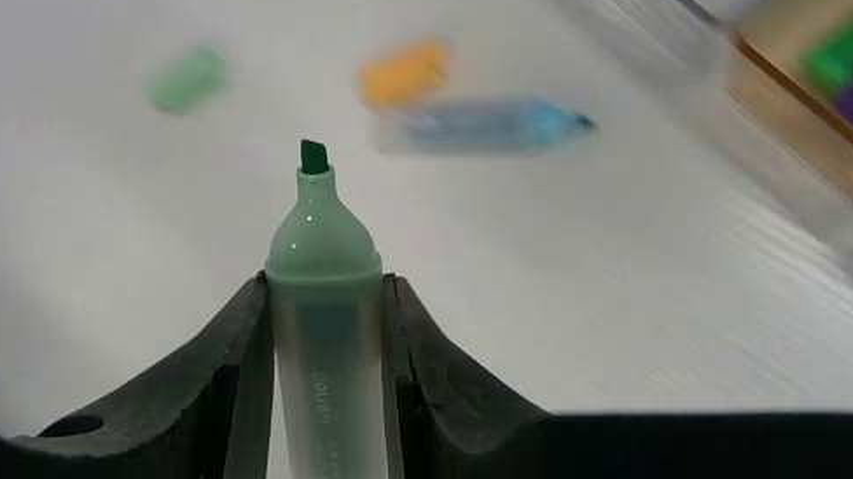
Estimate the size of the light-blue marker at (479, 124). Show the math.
Physical span ~ 10.3 cm
Opposite edges: (381, 124), (593, 124)
Span in pixels = 593 - 381 = 212 px
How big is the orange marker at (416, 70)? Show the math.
Physical span ~ 4.6 cm
Opposite edges: (362, 95), (447, 57)
Span in pixels = sqrt((447 - 362)**2 + (95 - 57)**2) = 93 px
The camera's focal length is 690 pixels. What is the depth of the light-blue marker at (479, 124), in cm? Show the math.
Depth = focal length * physical span / span in pixels = 690 * 10.3 / 212 = 33.5 cm
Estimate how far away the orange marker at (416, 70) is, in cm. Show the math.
Depth = focal length * physical span / span in pixels = 690 * 4.6 / 93 = 34.1 cm
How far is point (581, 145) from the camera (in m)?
0.314
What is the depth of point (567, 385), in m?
0.301
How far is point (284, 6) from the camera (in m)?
0.390
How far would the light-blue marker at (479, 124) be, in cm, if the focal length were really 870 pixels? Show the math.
Depth = focal length * physical span / span in pixels = 870 * 10.3 / 212 = 42.3 cm
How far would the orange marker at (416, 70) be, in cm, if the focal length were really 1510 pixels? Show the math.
Depth = focal length * physical span / span in pixels = 1510 * 4.6 / 93 = 74.7 cm
